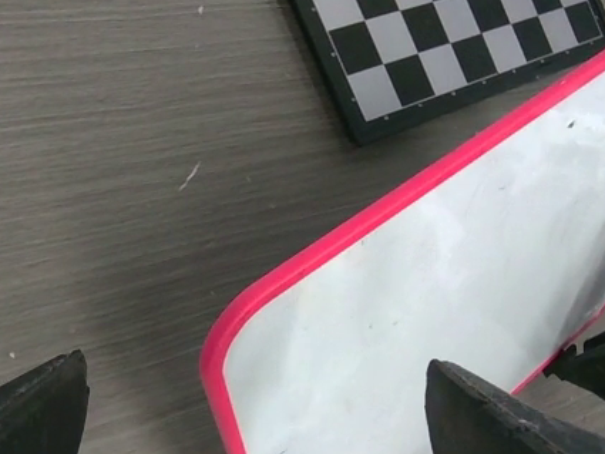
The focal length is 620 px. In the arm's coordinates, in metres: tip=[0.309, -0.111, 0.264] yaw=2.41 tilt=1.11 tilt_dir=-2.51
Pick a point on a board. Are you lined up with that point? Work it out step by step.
Board: pixel (467, 273)
Spot straight below the gripper: (199, 379)
Error right in the image ≈ 0.130 m
Error up in the image ≈ 0.051 m
Image right, in the arm's axes = (cos(yaw), sin(yaw)) = (cos(2.41), sin(2.41)) = (-0.744, 0.668)
Image up, in the arm's axes = (-sin(yaw), cos(yaw)) = (-0.668, -0.744)
Move = error right × image right + error up × image up = 0.130 × (-0.744, 0.668) + 0.051 × (-0.668, -0.744) = (-0.131, 0.049) m
New position = tip + move = (0.309, -0.111) + (-0.131, 0.049) = (0.178, -0.062) m
Distance to move = √((-0.131)² + 0.049²) = 0.140 m
Lined up (within 0.02 m)? 0.140 ≥ 0.02, so no
